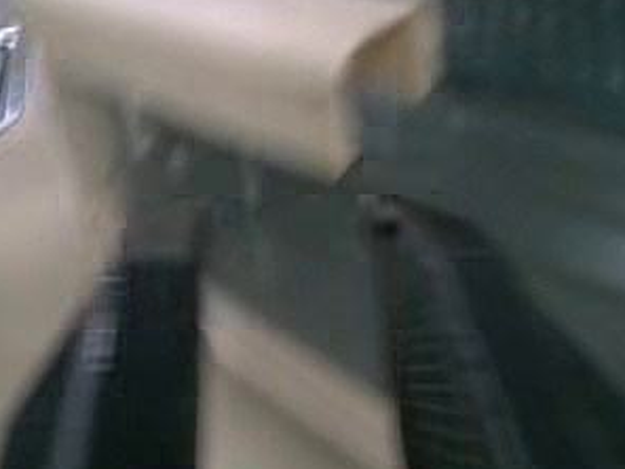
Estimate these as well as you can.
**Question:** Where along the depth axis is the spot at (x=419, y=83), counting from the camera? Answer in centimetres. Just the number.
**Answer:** 15.7

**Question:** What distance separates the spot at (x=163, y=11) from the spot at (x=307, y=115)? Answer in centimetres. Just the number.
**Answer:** 4.9

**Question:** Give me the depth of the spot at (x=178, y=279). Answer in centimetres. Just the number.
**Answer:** 7.6

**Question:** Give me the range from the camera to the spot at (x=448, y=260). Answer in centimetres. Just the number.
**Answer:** 7.8

